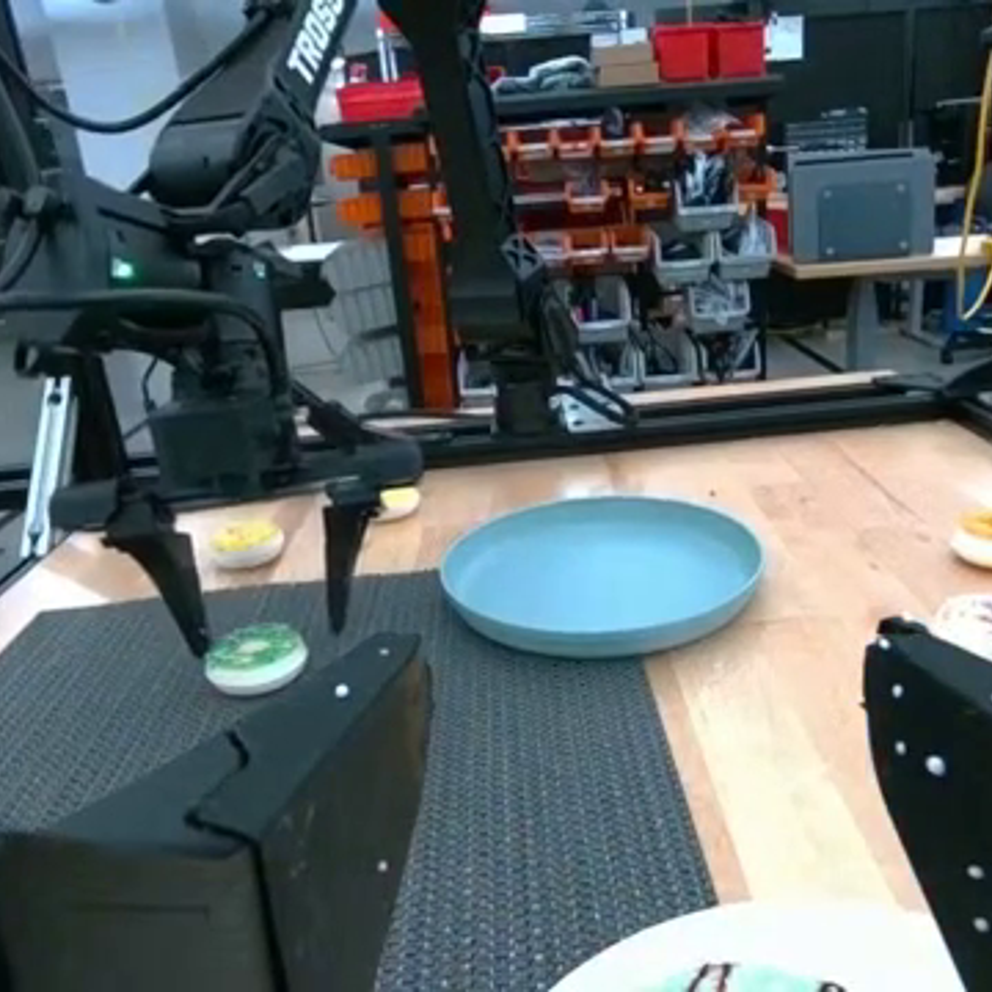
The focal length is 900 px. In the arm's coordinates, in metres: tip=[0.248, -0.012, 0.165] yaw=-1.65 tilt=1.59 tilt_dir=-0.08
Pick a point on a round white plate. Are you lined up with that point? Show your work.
Round white plate: pixel (866, 946)
Spot straight below the gripper: below the picture
Error right in the picture: about 0.060 m
Error up in the picture: about 0.099 m
Picture right, in the arm's axes = (cos(yaw), sin(yaw)) = (cos(-1.65), sin(-1.65)) = (-0.079, -0.997)
Picture up, in the arm's axes = (-sin(yaw), cos(yaw)) = (0.997, -0.079)
Move = error right * picture right + error up * picture up = 0.060 * (-0.079, -0.997) + 0.099 * (0.997, -0.079) = (0.094, -0.068) m
Target = tip + move = (0.248, -0.012) + (0.094, -0.068) = (0.342, -0.080) m
Distance to move = sqrt(0.094^2 + (-0.068)^2) = 0.116 m
Lined up (within 0.02 m)? 0.116 >= 0.02, so no
